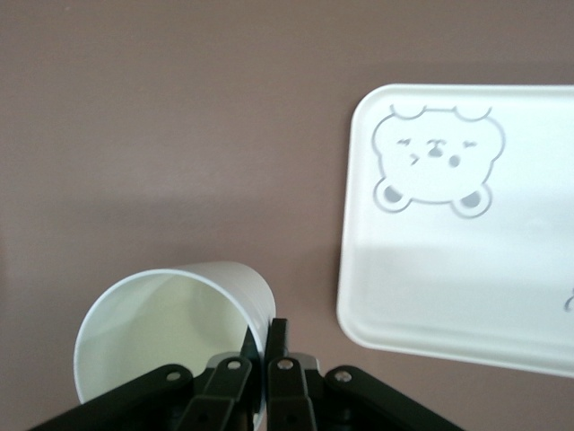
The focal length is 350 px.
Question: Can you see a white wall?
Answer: Nope

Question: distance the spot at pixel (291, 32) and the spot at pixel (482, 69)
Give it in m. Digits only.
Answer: 0.162

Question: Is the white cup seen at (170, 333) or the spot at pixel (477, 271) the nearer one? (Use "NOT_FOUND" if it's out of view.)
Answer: white cup seen at (170, 333)

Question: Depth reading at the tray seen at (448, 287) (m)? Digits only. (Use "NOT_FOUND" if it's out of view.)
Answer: 0.292

